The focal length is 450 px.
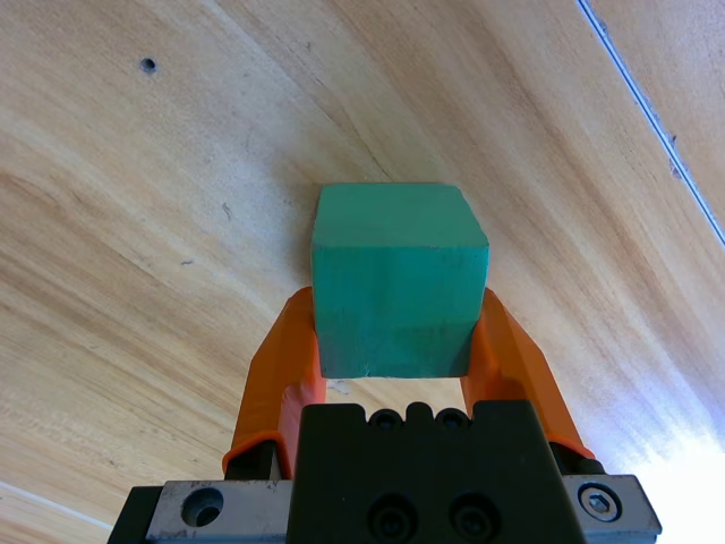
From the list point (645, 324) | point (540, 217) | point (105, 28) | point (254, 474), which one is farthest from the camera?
point (645, 324)

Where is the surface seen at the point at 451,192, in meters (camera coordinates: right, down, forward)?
(0.026, -0.024, 0.127)

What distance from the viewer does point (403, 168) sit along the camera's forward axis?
0.13 metres

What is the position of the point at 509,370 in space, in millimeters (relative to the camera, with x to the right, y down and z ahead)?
(32, 20, 95)

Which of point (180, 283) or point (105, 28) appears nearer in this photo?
point (105, 28)

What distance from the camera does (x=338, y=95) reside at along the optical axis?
0.12 m

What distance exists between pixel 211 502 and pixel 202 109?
0.318 feet

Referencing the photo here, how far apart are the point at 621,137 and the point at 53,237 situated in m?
0.17

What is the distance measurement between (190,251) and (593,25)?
131 millimetres

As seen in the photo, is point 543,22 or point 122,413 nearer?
point 543,22

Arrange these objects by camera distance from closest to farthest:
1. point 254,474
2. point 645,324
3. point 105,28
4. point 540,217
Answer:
point 254,474 < point 105,28 < point 540,217 < point 645,324

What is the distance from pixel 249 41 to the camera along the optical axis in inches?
4.43

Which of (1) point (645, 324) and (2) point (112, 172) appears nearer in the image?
(2) point (112, 172)

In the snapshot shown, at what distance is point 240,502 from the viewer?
0.238 ft

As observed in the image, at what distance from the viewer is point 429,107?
0.12 m

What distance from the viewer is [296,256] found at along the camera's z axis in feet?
0.48

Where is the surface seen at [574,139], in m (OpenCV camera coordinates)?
(0.062, -0.040, 0.129)

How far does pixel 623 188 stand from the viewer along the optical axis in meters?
0.14

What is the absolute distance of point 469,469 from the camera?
6.7 cm

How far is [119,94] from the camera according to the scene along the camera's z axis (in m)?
0.12

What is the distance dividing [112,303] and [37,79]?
0.07 metres

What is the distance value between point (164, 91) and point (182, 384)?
108mm

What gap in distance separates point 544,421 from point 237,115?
0.349ft
